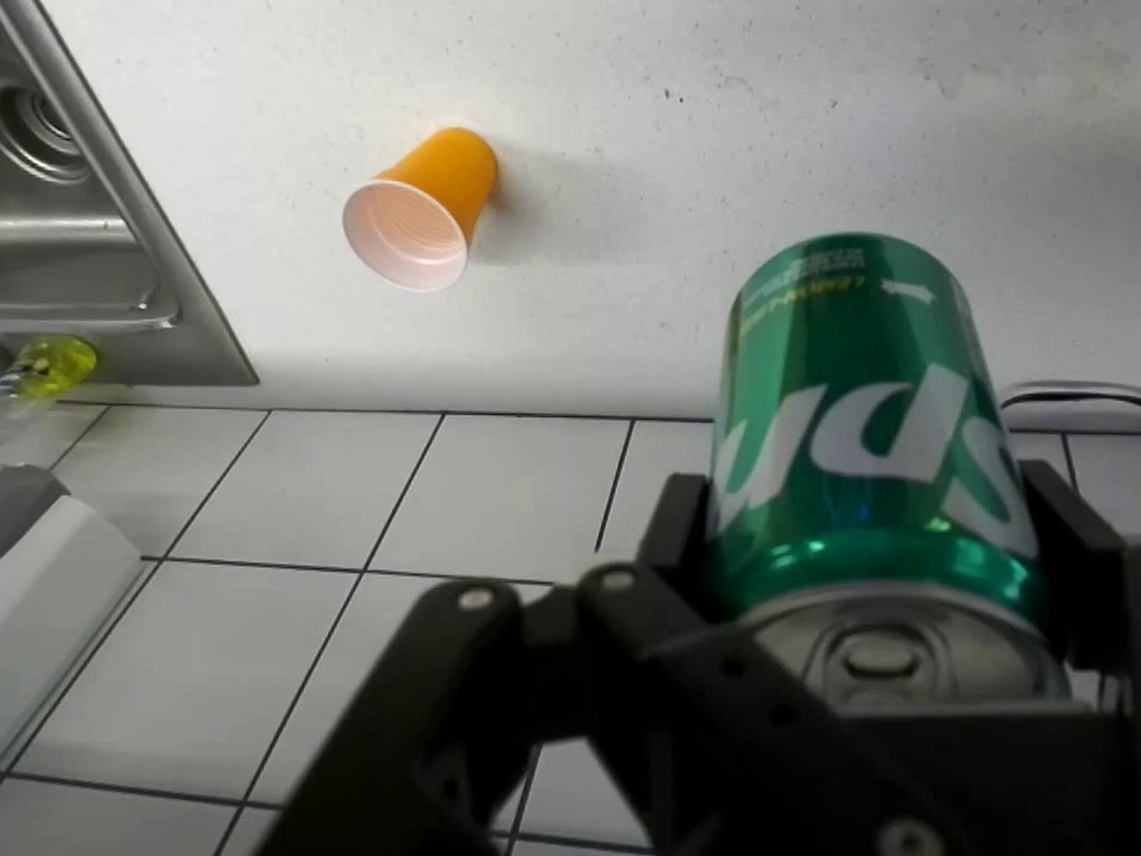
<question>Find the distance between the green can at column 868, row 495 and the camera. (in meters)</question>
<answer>0.126 m.</answer>
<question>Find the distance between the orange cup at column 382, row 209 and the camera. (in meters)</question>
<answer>0.629 m.</answer>
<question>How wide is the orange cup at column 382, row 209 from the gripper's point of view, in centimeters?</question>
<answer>8.2 cm.</answer>
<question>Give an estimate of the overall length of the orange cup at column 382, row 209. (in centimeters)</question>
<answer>12.0 cm.</answer>
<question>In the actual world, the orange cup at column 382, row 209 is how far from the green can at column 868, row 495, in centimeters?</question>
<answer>58.6 cm.</answer>
